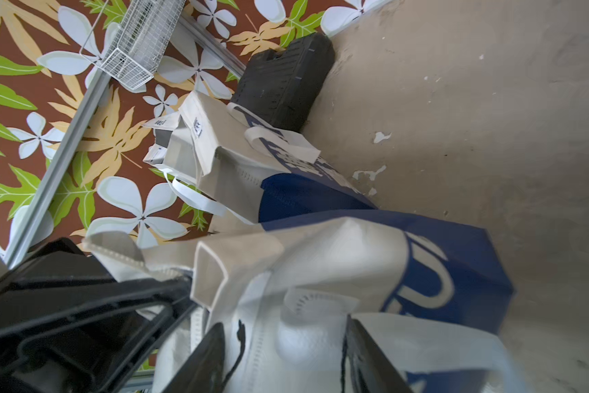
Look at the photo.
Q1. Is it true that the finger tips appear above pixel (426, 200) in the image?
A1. no

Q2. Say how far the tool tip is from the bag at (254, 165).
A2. 18 cm

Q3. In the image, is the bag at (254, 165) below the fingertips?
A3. no

